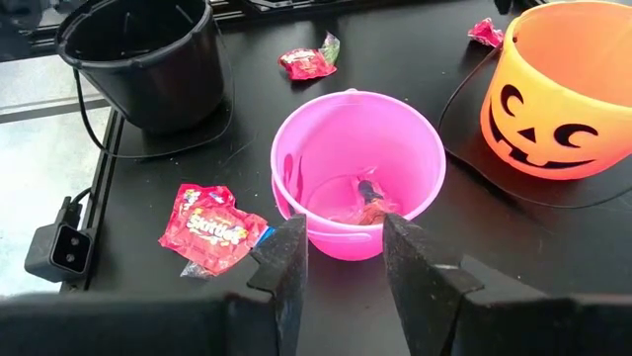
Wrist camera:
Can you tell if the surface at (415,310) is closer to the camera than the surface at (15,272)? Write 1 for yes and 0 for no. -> 1
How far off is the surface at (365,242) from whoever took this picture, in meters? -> around 0.260 metres
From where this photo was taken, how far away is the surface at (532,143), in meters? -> around 0.331 metres
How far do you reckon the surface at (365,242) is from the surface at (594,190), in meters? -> around 0.306 metres
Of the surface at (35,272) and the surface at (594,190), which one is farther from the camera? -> the surface at (594,190)
